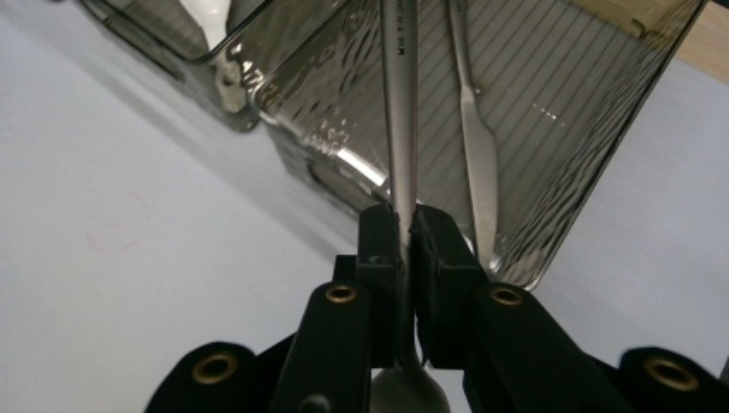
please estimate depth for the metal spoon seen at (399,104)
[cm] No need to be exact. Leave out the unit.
8

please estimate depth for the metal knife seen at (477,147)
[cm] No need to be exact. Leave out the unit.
25

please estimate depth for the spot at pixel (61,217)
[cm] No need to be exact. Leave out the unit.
24

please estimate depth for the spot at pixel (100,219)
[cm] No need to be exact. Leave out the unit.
24

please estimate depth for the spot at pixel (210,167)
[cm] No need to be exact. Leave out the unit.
25

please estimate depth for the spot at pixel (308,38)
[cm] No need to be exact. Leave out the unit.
19

